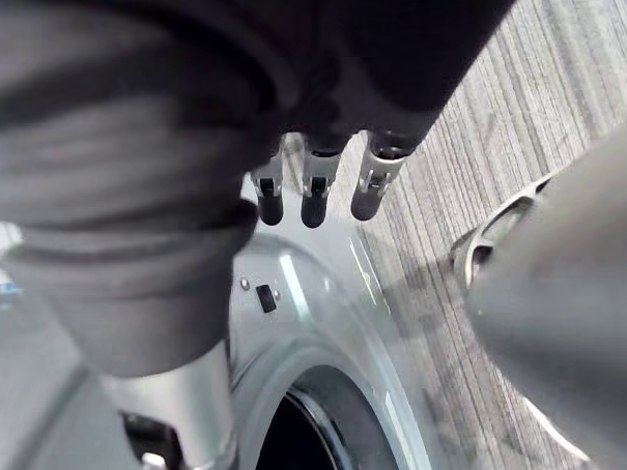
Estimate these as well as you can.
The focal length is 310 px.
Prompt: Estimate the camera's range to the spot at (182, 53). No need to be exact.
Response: Approximately 4 centimetres

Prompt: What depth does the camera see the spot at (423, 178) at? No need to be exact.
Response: Approximately 53 centimetres

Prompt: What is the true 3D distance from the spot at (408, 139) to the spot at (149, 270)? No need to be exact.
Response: Approximately 9 centimetres

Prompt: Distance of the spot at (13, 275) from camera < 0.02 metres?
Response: Nope

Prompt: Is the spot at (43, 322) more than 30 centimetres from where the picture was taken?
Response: Nope

